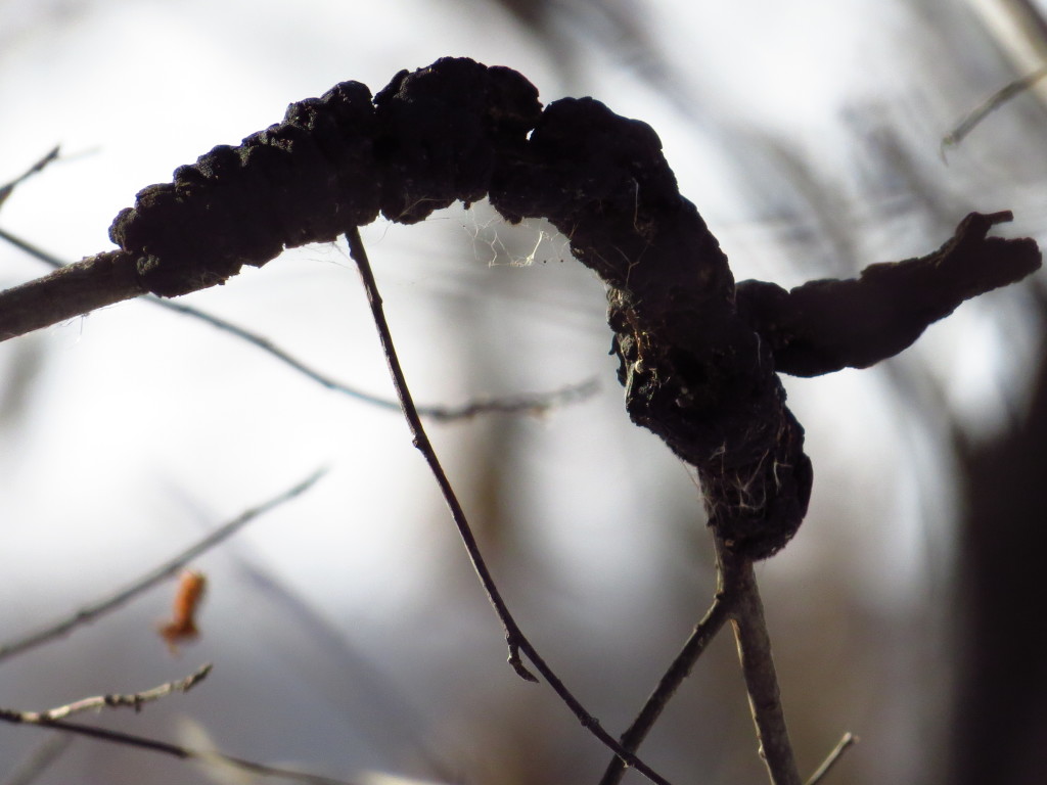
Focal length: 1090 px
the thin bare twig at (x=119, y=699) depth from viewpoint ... 20.2 cm.
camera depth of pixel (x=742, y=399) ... 17.4 cm.
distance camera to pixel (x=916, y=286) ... 17.3 cm.
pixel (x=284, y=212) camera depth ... 15.9 cm.
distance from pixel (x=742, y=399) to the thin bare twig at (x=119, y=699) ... 12.6 cm.
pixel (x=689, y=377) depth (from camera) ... 17.7 cm.
